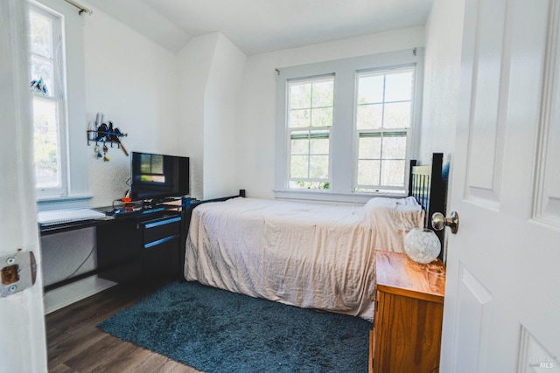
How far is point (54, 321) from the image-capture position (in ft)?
6.08

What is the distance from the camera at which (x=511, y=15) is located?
53 cm

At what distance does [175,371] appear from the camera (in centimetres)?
141

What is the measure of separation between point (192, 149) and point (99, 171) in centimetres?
106

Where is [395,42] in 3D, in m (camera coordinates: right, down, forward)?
(1.33, -1.66, 2.77)

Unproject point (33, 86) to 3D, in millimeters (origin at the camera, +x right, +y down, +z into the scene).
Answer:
(-1857, -759, 1813)

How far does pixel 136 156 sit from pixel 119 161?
37 centimetres

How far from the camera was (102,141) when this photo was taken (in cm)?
231

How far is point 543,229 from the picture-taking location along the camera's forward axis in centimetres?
39

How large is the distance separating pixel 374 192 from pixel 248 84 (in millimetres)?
2339

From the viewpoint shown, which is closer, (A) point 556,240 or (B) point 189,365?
(A) point 556,240

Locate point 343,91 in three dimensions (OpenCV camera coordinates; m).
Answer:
(0.79, -1.19, 3.01)

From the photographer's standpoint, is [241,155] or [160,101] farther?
[241,155]

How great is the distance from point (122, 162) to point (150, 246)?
3.28 feet

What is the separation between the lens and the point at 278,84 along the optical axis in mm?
3344

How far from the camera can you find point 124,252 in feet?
7.02

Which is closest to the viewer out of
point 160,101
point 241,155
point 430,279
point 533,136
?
point 533,136

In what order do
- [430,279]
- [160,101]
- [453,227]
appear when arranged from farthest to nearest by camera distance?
[160,101] > [430,279] > [453,227]

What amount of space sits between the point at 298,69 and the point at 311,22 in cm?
62

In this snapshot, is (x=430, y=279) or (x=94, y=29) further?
(x=94, y=29)

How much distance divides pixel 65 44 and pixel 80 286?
2088 mm

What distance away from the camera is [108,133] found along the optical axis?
90.3 inches

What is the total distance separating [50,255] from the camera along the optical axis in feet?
6.50
